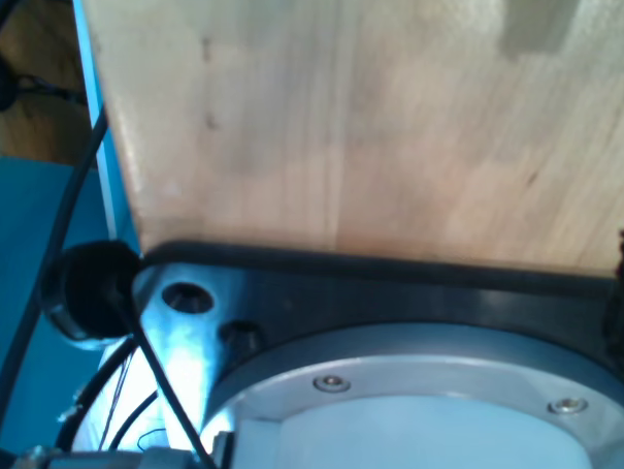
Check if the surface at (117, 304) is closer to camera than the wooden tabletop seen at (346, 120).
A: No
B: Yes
A
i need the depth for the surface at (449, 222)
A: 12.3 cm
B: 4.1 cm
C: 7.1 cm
A
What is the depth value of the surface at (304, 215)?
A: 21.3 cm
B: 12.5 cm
B
